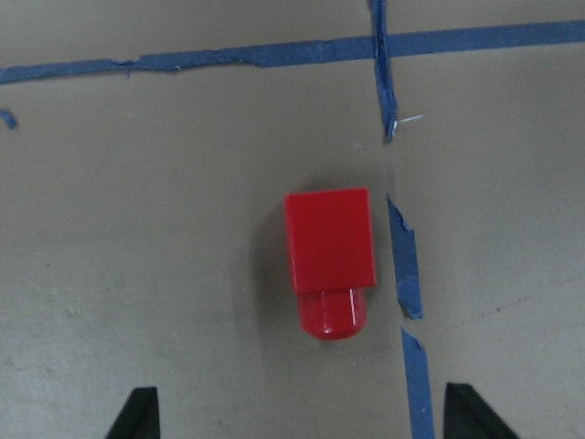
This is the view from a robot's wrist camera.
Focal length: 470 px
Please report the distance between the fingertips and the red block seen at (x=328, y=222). Estimated at 6.2 cm.
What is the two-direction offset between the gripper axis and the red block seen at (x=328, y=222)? Go 1.2 cm right and 5.7 cm up.
